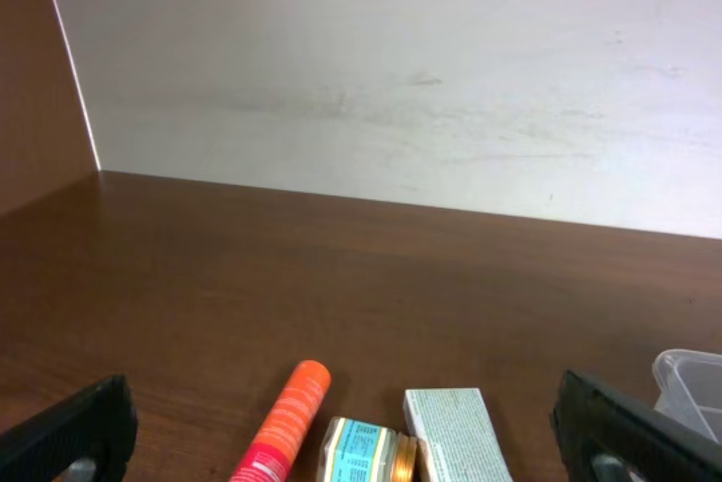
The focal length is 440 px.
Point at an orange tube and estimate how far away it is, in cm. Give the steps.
Position in the image: (272, 453)
Edge pixels: (267, 417), (303, 438)
Apparent span = √((303 - 267)² + (438 - 417)²) = 42 px
Actual span ≈ 2.5 cm
Distance = focal length · actual span / apparent span = 440 · 2.5 / 42 = 26.2 cm
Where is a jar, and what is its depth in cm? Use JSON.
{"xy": [367, 453], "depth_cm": 23.8}
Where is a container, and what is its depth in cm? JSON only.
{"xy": [717, 387], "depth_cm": 27.5}
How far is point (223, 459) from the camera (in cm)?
27.2
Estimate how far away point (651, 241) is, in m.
0.555
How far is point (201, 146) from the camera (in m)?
0.663
